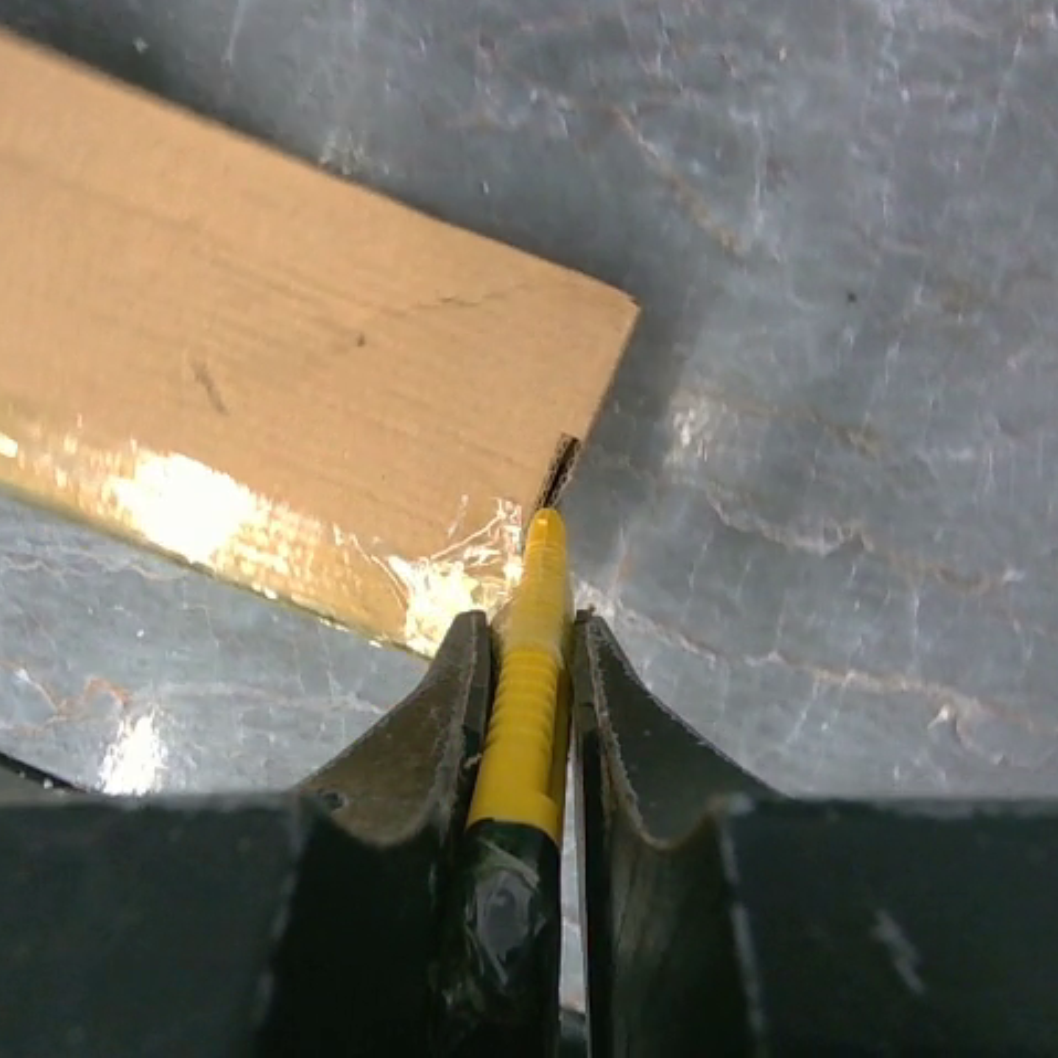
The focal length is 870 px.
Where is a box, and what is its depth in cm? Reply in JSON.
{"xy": [217, 352], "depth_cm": 18.5}
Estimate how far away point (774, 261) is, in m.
0.22
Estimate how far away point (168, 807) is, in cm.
3.4
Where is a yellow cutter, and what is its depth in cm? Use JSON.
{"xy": [531, 661], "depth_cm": 11.9}
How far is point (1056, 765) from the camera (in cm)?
25.3
